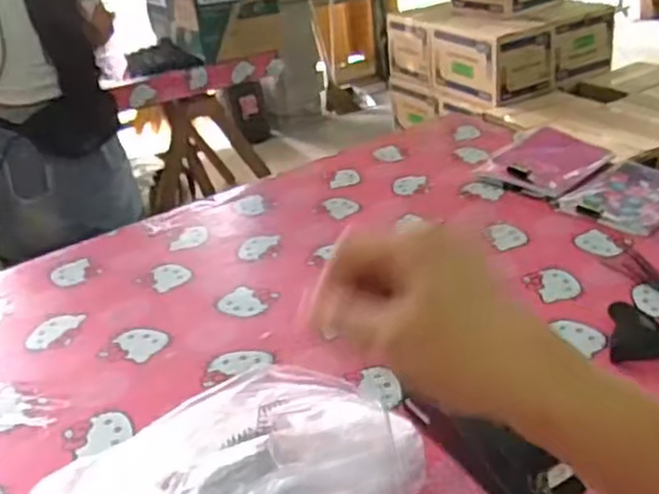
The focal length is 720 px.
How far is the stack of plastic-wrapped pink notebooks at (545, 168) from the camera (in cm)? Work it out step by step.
Opposite edges: (477, 175), (612, 156)
Physical size: about 25.1 cm
Apparent size = sqrt((612 - 477)^2 + (175 - 156)^2) = 136 px
Depth = focal length * physical size / apparent size = 720 * 25.1 / 136 = 132.9 cm
